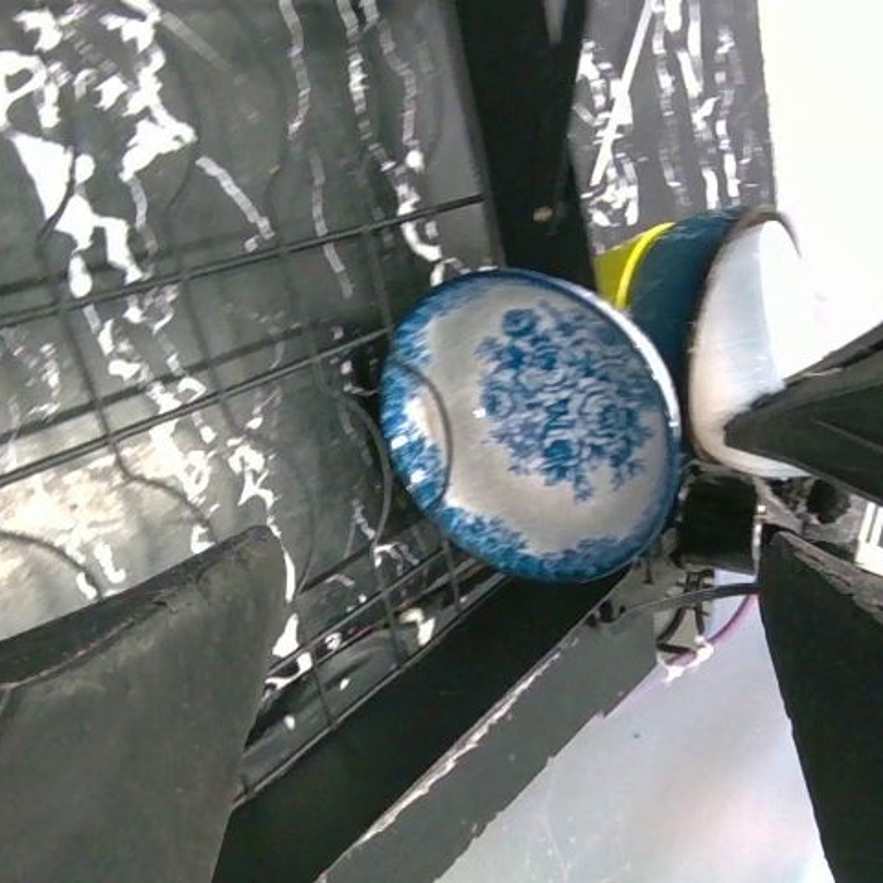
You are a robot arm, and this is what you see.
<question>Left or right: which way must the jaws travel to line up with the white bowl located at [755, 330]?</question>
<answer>right</answer>
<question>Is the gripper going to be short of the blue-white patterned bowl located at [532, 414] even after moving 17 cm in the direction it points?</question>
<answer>no</answer>
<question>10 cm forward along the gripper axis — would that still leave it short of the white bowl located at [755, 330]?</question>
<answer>yes</answer>
